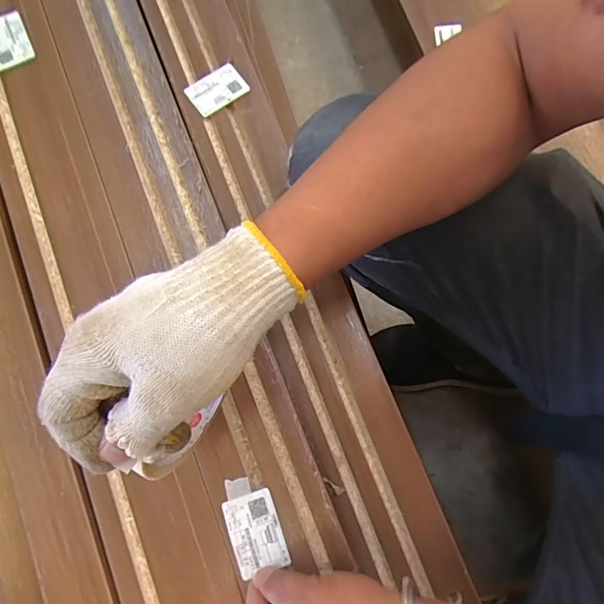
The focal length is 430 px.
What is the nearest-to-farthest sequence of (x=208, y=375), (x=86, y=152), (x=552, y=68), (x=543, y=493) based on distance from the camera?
(x=208, y=375), (x=552, y=68), (x=86, y=152), (x=543, y=493)

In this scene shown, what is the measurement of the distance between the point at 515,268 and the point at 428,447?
0.40 meters

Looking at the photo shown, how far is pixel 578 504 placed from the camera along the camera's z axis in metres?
0.37

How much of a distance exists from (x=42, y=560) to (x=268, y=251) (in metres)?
0.33

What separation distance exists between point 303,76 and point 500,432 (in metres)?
0.69

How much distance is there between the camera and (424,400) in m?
0.68

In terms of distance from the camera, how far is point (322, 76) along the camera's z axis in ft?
2.62

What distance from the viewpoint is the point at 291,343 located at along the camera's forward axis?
1.364 ft

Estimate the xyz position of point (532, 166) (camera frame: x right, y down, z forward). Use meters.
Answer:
(0.185, -0.108, 0.348)

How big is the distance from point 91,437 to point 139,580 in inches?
7.54

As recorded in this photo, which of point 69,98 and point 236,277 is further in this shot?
point 69,98

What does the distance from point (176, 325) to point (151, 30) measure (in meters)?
0.42

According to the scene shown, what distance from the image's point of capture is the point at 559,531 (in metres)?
0.36

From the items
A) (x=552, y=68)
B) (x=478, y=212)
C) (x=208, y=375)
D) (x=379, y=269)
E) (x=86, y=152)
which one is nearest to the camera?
(x=208, y=375)

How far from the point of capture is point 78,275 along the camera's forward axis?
39.4 cm

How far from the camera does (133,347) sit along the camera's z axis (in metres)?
0.20

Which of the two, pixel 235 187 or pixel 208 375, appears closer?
pixel 208 375

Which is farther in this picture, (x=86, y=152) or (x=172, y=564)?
(x=86, y=152)

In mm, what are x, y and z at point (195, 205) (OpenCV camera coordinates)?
(-99, -89, 403)

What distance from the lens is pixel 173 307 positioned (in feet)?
0.67

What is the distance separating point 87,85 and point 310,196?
33.2cm

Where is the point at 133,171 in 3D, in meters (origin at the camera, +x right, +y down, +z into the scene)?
(-0.160, -0.124, 0.413)

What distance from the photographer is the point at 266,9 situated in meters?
0.82
